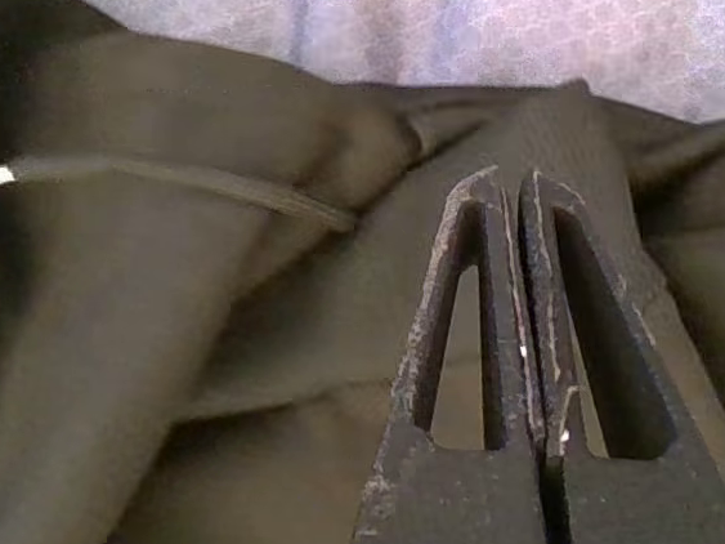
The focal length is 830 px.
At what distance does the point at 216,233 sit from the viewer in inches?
8.38

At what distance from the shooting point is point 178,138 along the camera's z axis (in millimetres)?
220

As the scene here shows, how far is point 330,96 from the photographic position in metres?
0.22

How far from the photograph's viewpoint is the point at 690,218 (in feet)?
0.69

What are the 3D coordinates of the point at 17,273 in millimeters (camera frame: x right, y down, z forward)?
(-89, 0, 226)

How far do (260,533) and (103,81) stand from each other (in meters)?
0.13

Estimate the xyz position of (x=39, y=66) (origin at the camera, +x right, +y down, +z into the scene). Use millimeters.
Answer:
(-88, -56, 232)

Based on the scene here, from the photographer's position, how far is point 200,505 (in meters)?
0.23

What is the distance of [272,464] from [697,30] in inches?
7.04

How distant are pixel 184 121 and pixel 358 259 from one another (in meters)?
0.06

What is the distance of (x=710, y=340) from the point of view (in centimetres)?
19.9

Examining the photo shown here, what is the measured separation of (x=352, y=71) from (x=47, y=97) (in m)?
0.09

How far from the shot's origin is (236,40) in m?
0.27

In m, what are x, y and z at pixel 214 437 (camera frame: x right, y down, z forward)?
(-0.040, 0.045, 0.236)

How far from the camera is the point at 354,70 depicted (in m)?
0.26

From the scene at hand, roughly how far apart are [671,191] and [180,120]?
0.13 meters

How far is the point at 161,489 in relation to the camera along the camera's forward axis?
23.5cm

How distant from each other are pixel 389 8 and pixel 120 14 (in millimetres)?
88
